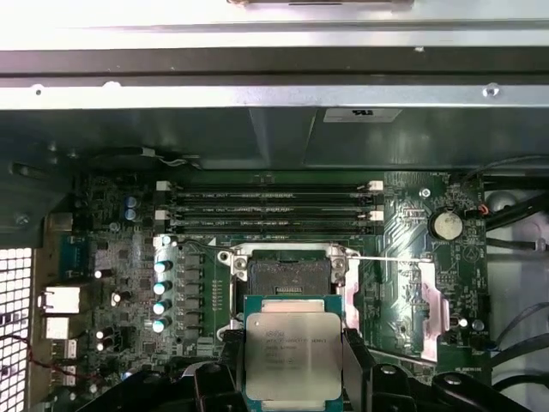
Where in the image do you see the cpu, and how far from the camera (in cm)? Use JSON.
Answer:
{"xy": [292, 357], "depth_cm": 15.0}

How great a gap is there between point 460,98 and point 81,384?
278mm

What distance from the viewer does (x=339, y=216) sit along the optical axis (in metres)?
0.24

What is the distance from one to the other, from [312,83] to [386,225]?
0.551 ft

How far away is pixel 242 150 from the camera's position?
20.2cm

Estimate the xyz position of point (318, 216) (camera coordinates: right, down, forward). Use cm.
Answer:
(3.3, 0.5, 24.5)

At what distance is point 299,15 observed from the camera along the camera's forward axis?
27.9 centimetres

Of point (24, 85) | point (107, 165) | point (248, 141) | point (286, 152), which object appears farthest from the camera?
point (107, 165)

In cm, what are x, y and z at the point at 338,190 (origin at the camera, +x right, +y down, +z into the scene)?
(4.7, -1.3, 24.6)

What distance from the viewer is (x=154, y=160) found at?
0.23 metres

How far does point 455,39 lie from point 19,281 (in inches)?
14.15

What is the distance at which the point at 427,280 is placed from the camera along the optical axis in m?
0.20

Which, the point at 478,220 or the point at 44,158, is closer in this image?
the point at 44,158

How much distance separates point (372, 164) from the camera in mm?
238

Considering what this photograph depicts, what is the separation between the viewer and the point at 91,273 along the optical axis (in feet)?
0.81

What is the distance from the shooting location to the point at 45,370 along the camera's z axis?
0.728 ft

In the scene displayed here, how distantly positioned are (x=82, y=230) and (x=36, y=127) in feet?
0.35

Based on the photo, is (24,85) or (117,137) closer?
(24,85)
